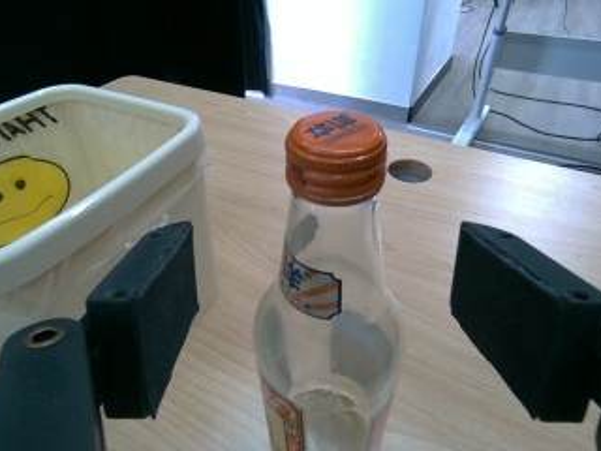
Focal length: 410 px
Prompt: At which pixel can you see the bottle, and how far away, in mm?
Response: (x=327, y=311), 132 millimeters

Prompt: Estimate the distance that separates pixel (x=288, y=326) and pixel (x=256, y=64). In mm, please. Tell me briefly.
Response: The real-world distance between pixel (x=288, y=326) and pixel (x=256, y=64) is approximately 2132 millimeters.

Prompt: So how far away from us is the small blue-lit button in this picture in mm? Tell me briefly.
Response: There isn't a small blue-lit button in this view.

